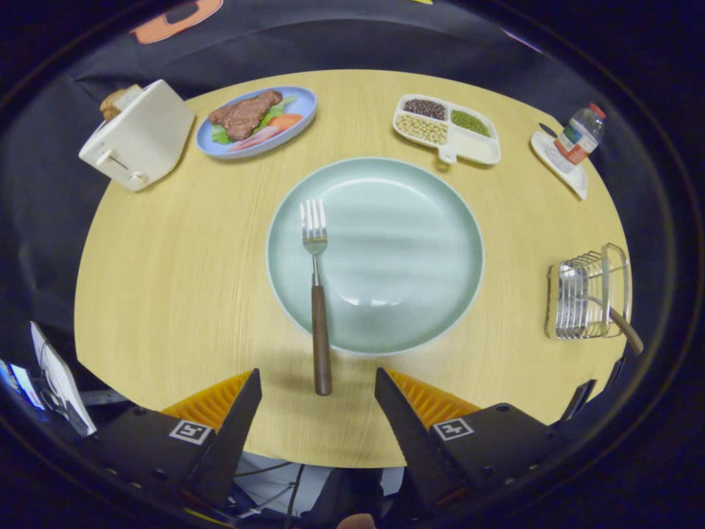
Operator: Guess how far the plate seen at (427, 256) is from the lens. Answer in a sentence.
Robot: I'd say 0.225 meters.
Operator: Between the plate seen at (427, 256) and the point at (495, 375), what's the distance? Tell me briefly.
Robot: About 0.168 meters apart.
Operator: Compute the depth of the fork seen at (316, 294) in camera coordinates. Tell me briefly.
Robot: About 0.189 meters.
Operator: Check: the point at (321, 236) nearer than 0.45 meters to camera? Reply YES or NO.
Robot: YES
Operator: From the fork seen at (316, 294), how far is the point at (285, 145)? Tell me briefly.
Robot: About 0.248 meters.
